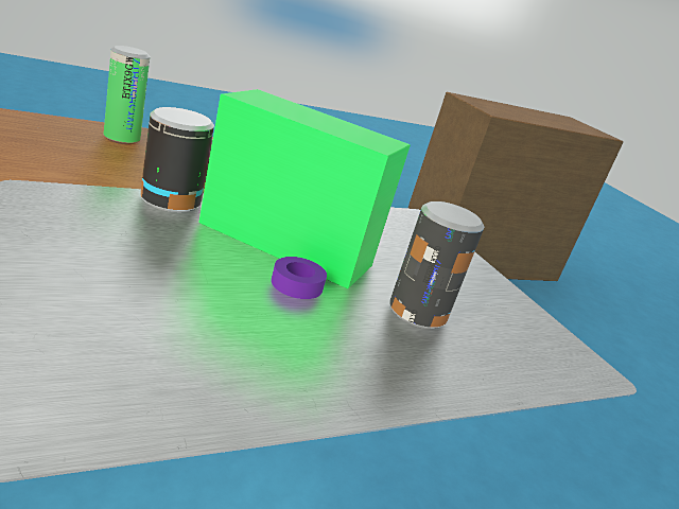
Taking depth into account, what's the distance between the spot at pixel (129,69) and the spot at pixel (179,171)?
24.3 cm.
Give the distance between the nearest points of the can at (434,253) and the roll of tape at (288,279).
7.4 cm.
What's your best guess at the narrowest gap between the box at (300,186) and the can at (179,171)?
2.2 cm.
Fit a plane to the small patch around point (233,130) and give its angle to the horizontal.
90°.
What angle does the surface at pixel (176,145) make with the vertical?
0°.
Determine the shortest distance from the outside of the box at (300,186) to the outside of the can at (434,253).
4.7 cm.
